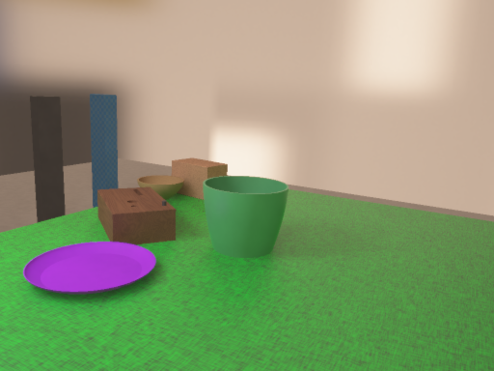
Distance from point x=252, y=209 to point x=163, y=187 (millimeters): 405
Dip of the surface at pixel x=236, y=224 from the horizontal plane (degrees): 80
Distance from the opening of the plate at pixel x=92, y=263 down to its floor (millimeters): 13
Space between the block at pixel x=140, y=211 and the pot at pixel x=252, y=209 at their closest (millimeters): 57
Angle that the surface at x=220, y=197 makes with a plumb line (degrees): 3
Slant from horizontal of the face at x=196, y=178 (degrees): 90
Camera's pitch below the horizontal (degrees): 12
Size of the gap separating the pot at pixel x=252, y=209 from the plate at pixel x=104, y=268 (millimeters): 110
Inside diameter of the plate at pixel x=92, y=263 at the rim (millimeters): 183
